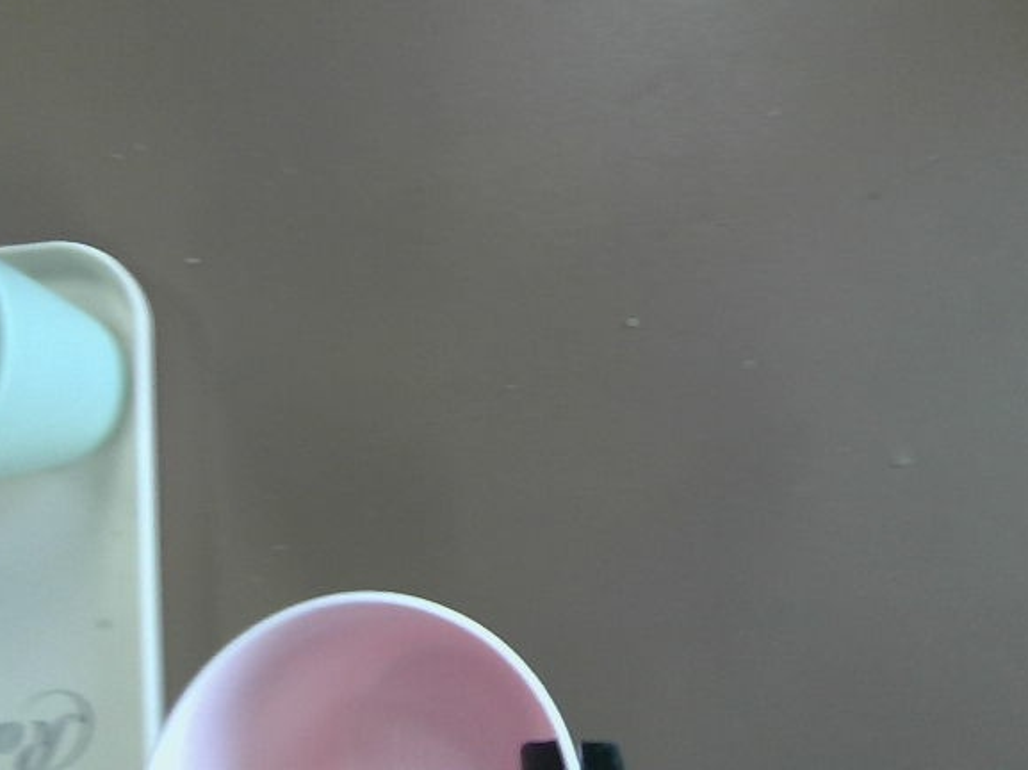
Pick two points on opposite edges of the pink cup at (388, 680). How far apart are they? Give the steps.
True span ≈ 7.6 cm
Opposite edges: (193, 680), (538, 680)
Span in pixels = 538 - 193 = 345 px
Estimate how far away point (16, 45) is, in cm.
31.8
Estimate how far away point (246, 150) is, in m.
0.304
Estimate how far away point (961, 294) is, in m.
0.277
